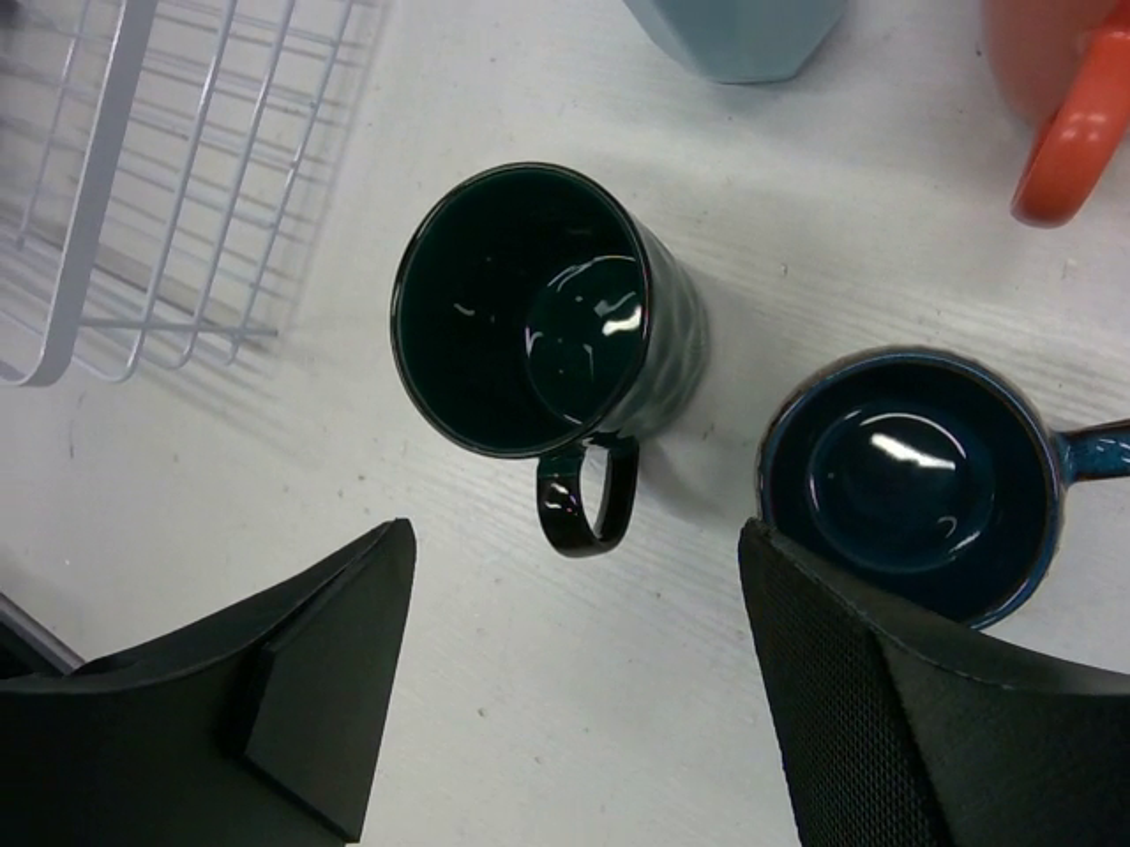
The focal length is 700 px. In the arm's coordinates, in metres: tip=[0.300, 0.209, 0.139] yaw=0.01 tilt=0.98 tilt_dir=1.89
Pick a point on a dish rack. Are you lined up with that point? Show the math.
Dish rack: pixel (166, 124)
Where the gripper would land, going straight down: (717, 492)
Offset right in the image ≈ -0.313 m
Offset up in the image ≈ 0.205 m
Image right, in the arm's axes = (cos(yaw), sin(yaw)) = (cos(0.01), sin(0.01)) = (1.000, 0.010)
Image up, in the arm's axes = (-sin(yaw), cos(yaw)) = (-0.010, 1.000)
Move = offset right · image right + offset up · image up = -0.313 · (1.000, 0.010) + 0.205 · (-0.010, 1.000) = (-0.315, 0.202) m
Target = tip + move = (0.300, 0.209) + (-0.315, 0.202) = (-0.015, 0.411) m
Distance to move = √((-0.315)² + 0.202²) = 0.374 m
Lined up (within 0.02 m)? 0.374 ≥ 0.02, so no
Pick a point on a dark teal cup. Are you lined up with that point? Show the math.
Dark teal cup: pixel (908, 466)
Where the gripper would land, going straight down: (717, 492)
Offset right in the image ≈ 0.066 m
Offset up in the image ≈ 0.010 m
Image right, in the arm's axes = (cos(yaw), sin(yaw)) = (cos(0.01), sin(0.01)) = (1.000, 0.010)
Image up, in the arm's axes = (-sin(yaw), cos(yaw)) = (-0.010, 1.000)
Move = offset right · image right + offset up · image up = 0.066 · (1.000, 0.010) + 0.010 · (-0.010, 1.000) = (0.066, 0.011) m
Target = tip + move = (0.300, 0.209) + (0.066, 0.011) = (0.366, 0.220) m
Distance to move = √(0.066² + 0.011²) = 0.067 m
Lined up (within 0.02 m)? 0.067 ≥ 0.02, so no
